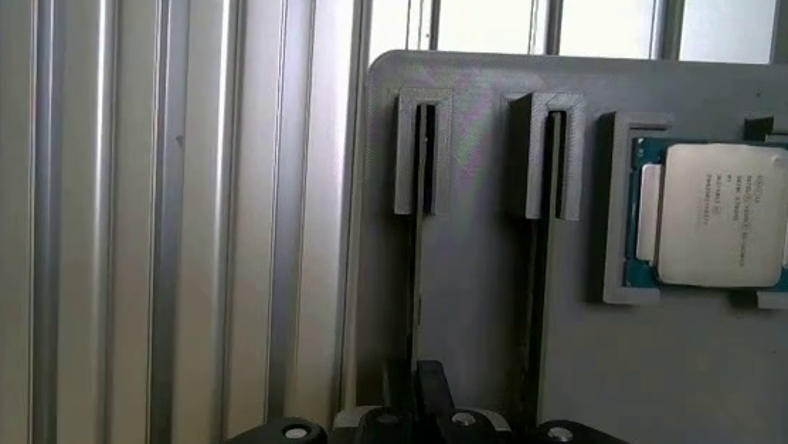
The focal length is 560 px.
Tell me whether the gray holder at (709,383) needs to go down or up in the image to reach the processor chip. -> Up
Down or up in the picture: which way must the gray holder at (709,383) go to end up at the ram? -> Up
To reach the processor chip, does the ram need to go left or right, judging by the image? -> Right
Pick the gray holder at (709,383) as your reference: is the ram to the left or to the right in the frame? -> Left
